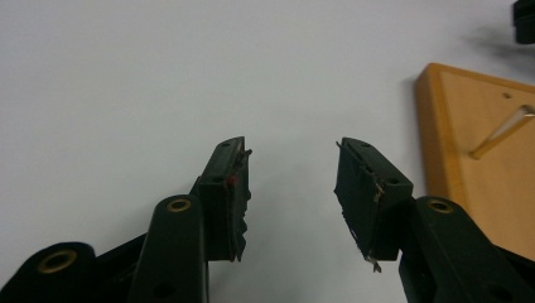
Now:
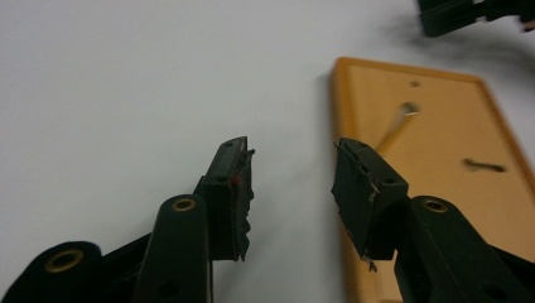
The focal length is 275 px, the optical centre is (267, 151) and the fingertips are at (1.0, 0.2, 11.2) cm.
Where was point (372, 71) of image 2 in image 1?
[464, 79]
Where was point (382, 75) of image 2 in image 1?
[475, 83]
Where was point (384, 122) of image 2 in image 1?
[479, 127]
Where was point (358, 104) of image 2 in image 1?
[452, 107]
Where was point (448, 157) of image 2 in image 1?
out of view
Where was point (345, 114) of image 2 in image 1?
[440, 115]
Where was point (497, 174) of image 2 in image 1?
out of view
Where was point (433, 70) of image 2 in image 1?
[523, 84]
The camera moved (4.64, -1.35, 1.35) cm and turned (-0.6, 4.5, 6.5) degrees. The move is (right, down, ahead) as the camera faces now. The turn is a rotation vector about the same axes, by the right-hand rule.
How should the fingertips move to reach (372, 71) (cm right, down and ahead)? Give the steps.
Same point in image 1: (464, 79)
Lens distortion: small
Without the rotation = (464, 79) rotated by (0.6, -4.5, -6.5) degrees = (425, 60)
Parallax in x = 425 - 372 = 53 px
Pixels from centre = 425 - 267 = 158 px
Depth = (focal length · move right - pixels from centre · move ahead) / parallax = (275 · 4.64 - 158 · 1.35) / 53 = (1276 - 213.3) / 53 = 1062.7 / 53 = 20.1 cm
Right of the camera = (x - centre x) · depth / focal length = (372 - 267) · 20.1 / 275 = 7.7 cm
Down from the camera = (y - centre y) · depth / focal length = (71 - 151) · 20.1 / 275 = -5.8 cm
Offset = (right, down, depth) - fingertips = (7.7, -5.8, 20.1) - (1.0, 0.2, 11.2) = (6.7, -6.0, 8.9) cm
Between the fingers? no
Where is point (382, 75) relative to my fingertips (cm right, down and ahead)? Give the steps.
Same point in image 1: (475, 83)
Lens distortion: small
Without the rotation = (475, 83) rotated by (0.6, -4.5, -6.5) degrees = (435, 63)
Parallax in x = 435 - 382 = 53 px
Pixels from centre = 435 - 267 = 168 px
Depth = (focal length · move right - pixels from centre · move ahead) / parallax = (275 · 4.64 - 168 · 1.35) / 53 = (1276 - 226.8) / 53 = 1049.2 / 53 = 19.8 cm
Right of the camera ≈ 8.4 cm
Down from the camera ≈ -5.6 cm
Offset = (right, down, depth) - fingertips = (8.4, -5.6, 19.8) - (1.0, 0.2, 11.2) = (7.4, -5.8, 8.6) cm
Between the fingers? no
